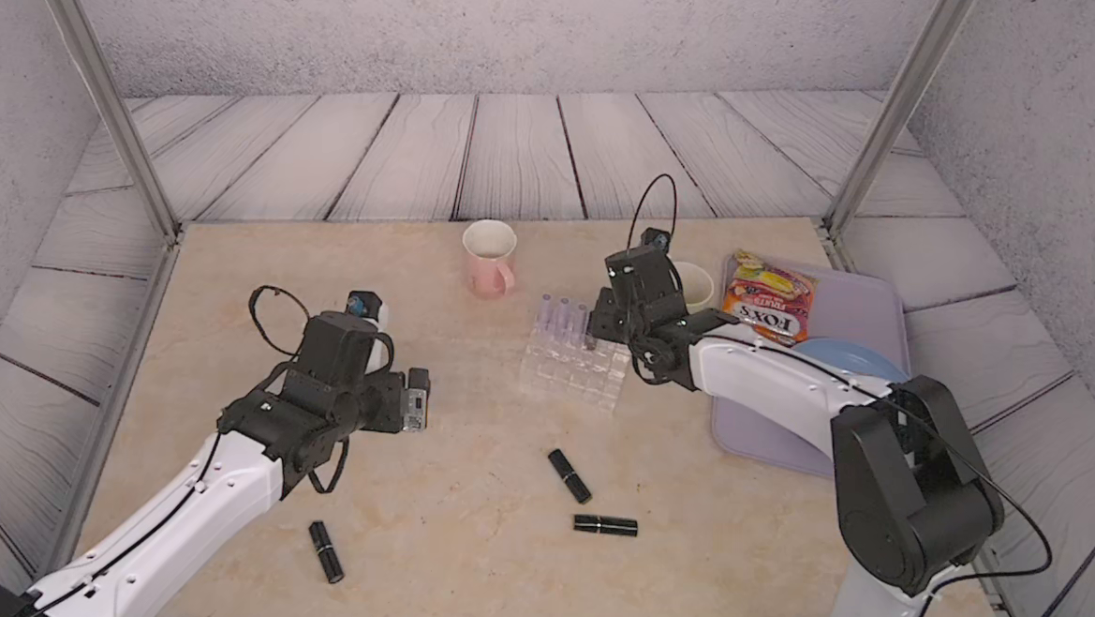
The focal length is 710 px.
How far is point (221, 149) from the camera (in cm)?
115.7
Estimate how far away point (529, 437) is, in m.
0.973
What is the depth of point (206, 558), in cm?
51.1
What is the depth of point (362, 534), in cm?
89.0
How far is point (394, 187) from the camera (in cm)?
121.5
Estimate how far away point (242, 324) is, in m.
1.104
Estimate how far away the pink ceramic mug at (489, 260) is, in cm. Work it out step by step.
Real size ≈ 12.8 cm
Edges: (489, 218), (489, 301)
Size in pixels = 301 - 218 = 83 px
Depth = focal length * real size / size in pixels = 710 * 12.8 / 83 = 109.5 cm
